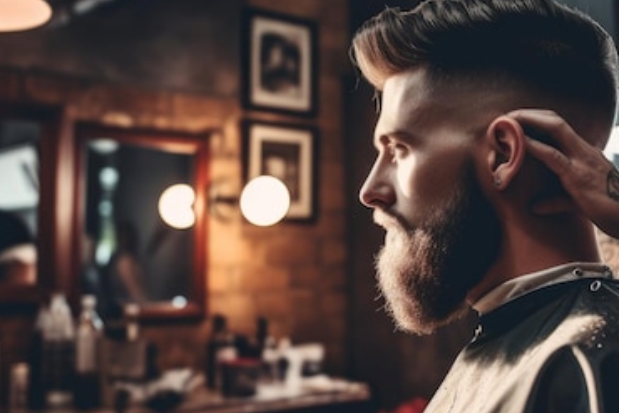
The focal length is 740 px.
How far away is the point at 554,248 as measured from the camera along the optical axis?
3.80 feet

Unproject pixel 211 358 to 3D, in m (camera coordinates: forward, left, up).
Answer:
(3.32, 0.43, -0.67)

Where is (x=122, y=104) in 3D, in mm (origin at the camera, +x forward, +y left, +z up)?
(3417, 833, 458)

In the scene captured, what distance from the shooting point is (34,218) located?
10.2 feet

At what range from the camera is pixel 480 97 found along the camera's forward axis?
1.19 meters

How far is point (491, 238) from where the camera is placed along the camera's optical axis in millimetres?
1183

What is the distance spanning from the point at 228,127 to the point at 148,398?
1.49 m

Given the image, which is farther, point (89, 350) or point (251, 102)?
point (251, 102)

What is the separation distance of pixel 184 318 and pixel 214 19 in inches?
57.5

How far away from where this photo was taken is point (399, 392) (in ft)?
12.3

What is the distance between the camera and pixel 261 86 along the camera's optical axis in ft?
12.6

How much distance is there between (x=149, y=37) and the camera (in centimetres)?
350

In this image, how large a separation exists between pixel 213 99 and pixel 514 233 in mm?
2708

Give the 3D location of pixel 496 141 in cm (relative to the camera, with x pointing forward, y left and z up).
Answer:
(113, -29, 10)

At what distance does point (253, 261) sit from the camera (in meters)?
3.79

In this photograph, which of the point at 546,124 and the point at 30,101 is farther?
the point at 30,101

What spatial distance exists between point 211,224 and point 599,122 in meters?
2.62

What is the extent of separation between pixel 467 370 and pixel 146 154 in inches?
97.2

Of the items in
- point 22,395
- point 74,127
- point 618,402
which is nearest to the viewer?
point 618,402

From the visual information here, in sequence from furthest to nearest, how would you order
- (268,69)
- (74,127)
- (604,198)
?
(268,69) → (74,127) → (604,198)

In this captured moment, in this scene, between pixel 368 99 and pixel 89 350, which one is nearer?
pixel 89 350

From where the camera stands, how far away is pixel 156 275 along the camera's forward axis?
339cm

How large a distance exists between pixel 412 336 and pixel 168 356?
3.89 feet
